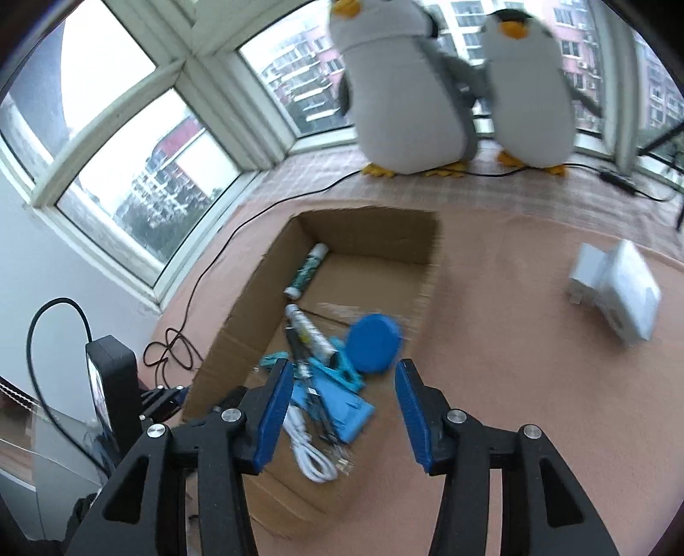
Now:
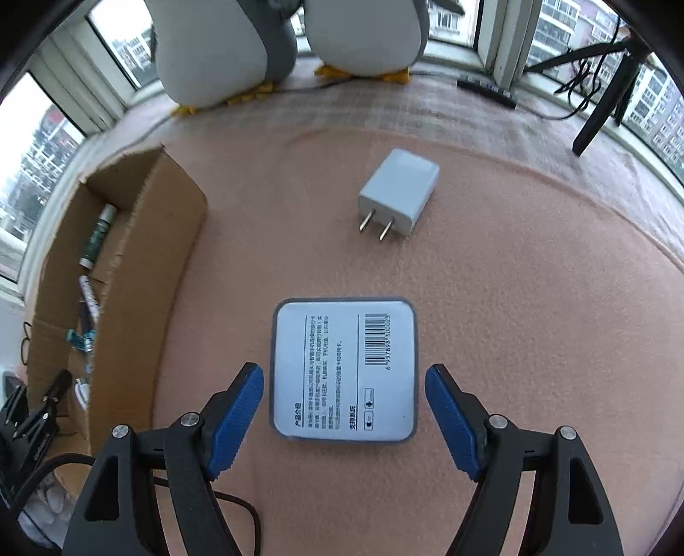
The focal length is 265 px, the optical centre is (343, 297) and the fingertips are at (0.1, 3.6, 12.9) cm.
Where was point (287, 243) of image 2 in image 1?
[523, 308]
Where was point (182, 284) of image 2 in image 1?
[433, 331]
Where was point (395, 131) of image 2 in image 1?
[575, 224]
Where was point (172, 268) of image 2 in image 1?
[434, 316]
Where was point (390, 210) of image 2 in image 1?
[599, 295]
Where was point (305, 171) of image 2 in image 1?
[524, 252]
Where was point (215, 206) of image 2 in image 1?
[454, 269]
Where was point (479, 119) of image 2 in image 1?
[618, 209]
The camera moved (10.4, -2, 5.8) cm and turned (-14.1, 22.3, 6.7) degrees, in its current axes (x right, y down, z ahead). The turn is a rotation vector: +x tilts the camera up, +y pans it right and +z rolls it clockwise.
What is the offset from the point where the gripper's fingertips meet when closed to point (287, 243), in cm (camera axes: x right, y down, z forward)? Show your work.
Same point in image 1: (523, 308)
Lens distortion: too large to triangulate
Depth by eye: about 16.3 cm
Right of the camera = (x - centre x) * depth / focal length = (287 - 343) * 16.3 / 265 = -3.4 cm
Down from the camera = (y - centre y) * depth / focal length = (243 - 297) * 16.3 / 265 = -3.3 cm
From the fingertips = (right, down, depth) - fingertips = (-3.4, -3.3, 16.3) - (0.1, 3.6, 12.9) = (-3.5, -6.9, 3.4) cm
Would closing now pinch that exact spot? no
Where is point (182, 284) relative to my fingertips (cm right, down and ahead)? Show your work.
Same point in image 1: (433, 331)
Lens distortion: too large to triangulate
Depth by eye: about 16.5 cm
Right of the camera: about -11.6 cm
Down from the camera: about -0.9 cm
From the fingertips = (right, down, depth) - fingertips = (-11.6, -0.9, 16.5) - (0.1, 3.6, 12.9) = (-11.7, -4.5, 3.6) cm
Would closing now pinch that exact spot? no
